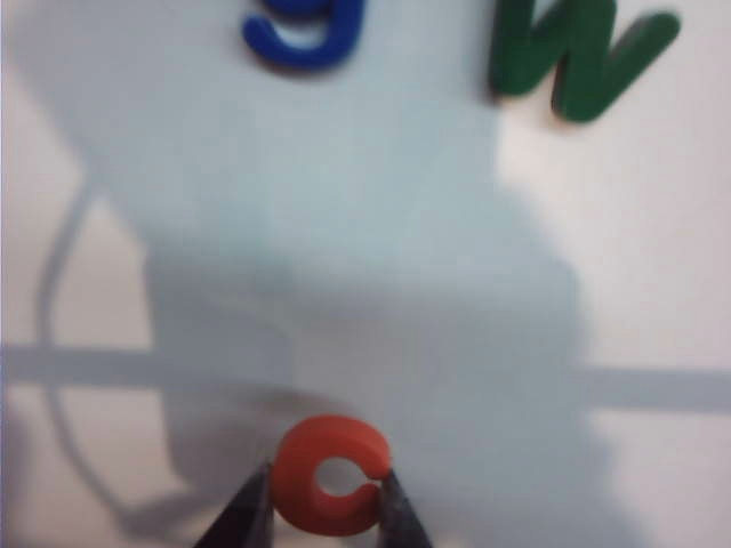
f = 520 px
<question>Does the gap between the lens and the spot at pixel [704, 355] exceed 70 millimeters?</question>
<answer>yes</answer>
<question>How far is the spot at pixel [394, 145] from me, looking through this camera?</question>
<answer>about 101 millimeters</answer>
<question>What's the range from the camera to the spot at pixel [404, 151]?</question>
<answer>about 101 millimeters</answer>
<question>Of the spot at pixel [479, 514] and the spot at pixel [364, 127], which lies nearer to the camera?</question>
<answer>the spot at pixel [364, 127]</answer>
